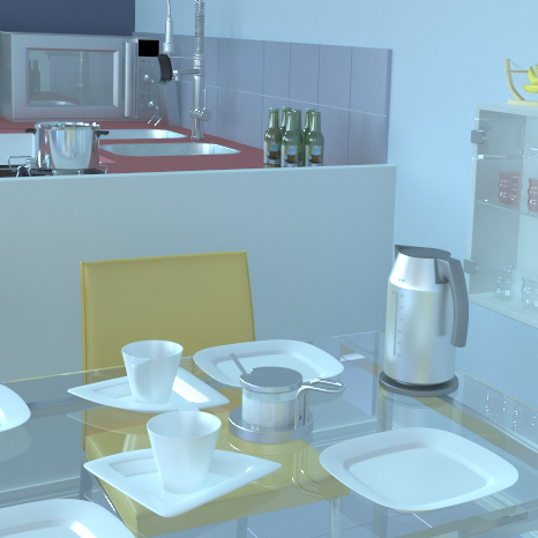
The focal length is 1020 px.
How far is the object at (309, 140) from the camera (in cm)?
296.7
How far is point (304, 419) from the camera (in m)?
1.423
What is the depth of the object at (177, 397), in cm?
154.5
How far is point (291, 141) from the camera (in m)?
2.834
